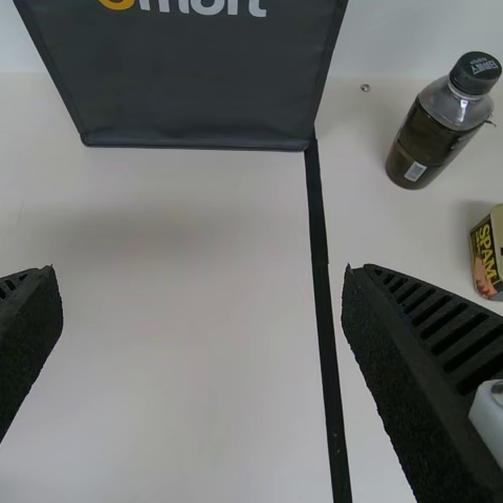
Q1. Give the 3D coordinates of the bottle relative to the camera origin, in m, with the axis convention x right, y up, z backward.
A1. (0.223, 0.144, -0.409)

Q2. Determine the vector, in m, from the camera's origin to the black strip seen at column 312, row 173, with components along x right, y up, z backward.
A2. (0.104, 0.099, -0.525)

